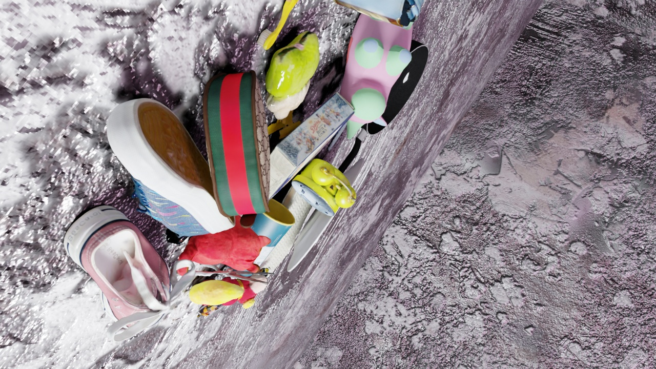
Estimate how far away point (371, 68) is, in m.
0.673
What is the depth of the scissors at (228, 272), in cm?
68.5
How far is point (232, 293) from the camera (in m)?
0.750
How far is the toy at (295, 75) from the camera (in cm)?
59.8
